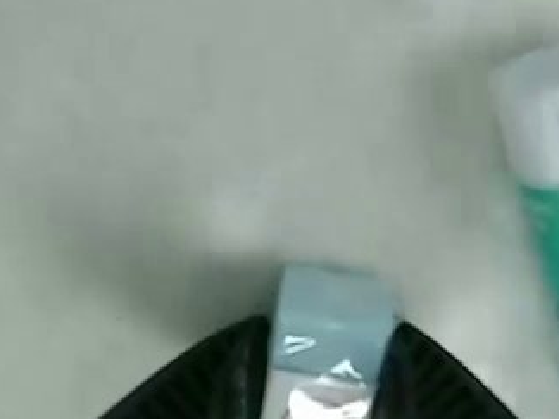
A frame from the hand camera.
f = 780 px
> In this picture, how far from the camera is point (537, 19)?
about 114 mm
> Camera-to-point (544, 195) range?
about 115 mm
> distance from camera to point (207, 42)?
about 118 mm
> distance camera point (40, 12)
about 118 mm
